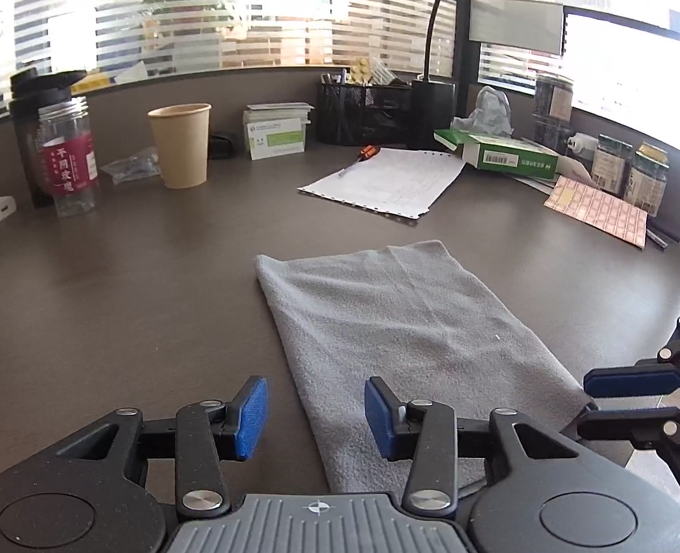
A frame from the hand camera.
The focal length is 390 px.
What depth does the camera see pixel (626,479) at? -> Roughly 0.053 metres.
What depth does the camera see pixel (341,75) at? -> Roughly 0.593 metres.
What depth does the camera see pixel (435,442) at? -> Roughly 0.082 metres.
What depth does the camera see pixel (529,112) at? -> Roughly 0.680 metres.
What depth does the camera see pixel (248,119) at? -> Roughly 0.527 metres.
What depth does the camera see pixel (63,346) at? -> Roughly 0.192 metres.
